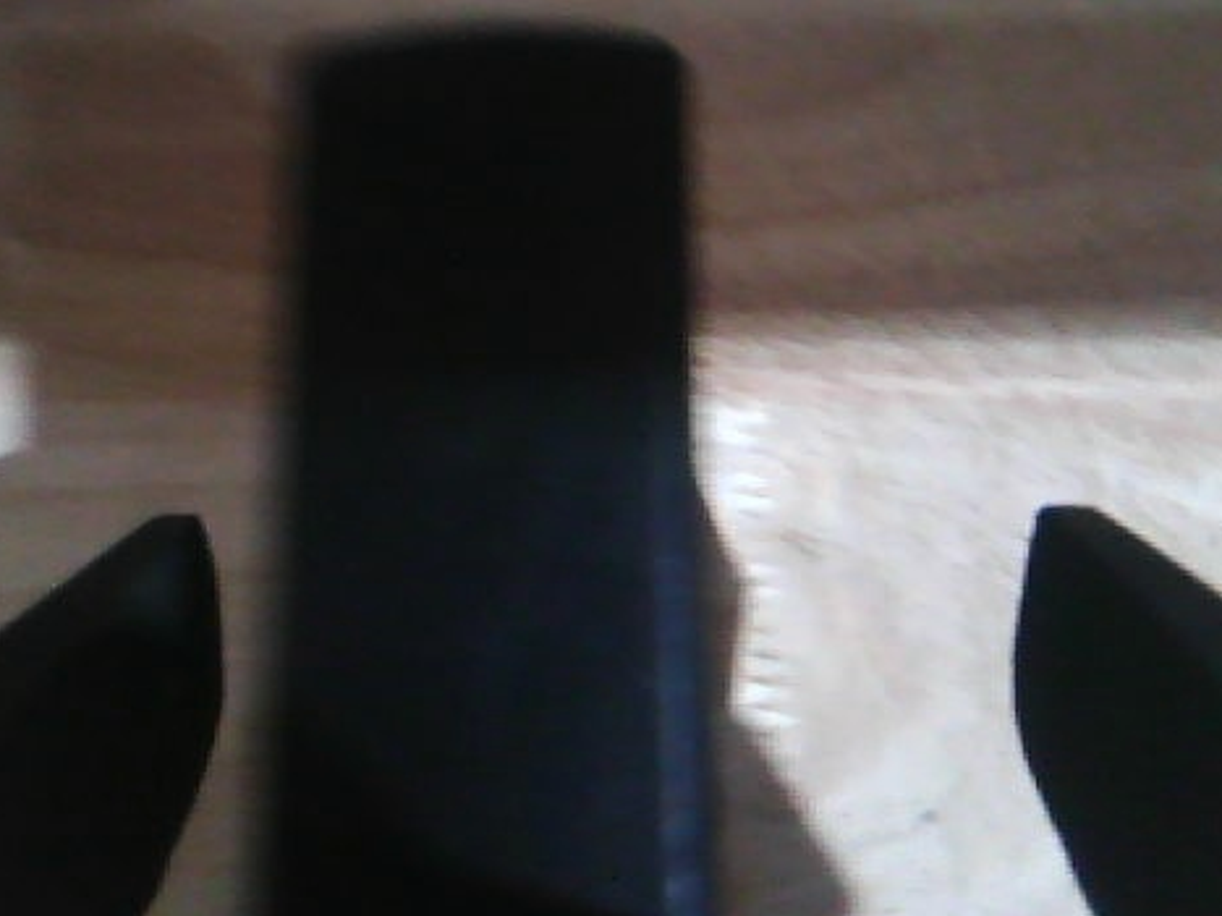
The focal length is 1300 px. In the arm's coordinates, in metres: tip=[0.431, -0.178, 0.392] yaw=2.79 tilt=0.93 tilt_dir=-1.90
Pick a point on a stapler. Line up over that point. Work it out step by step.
Stapler: at (485, 493)
Spot straight below the gripper: (619, 610)
Offset right in the image ≈ -0.012 m
Offset up in the image ≈ 0.009 m
Image right, in the arm's axes = (cos(yaw), sin(yaw)) = (cos(2.79), sin(2.79)) = (-0.939, 0.344)
Image up, in the arm's axes = (-sin(yaw), cos(yaw)) = (-0.344, -0.939)
Move = offset right · image right + offset up · image up = -0.012 · (-0.939, 0.344) + 0.009 · (-0.344, -0.939) = (0.008, -0.013) m
New position = tip + move = (0.431, -0.178) + (0.008, -0.013) = (0.439, -0.191) m
Distance to move = √(0.008² + (-0.013)²) = 0.015 m
Lined up before moving (within 0.02 m)? 0.015 < 0.02, so yes
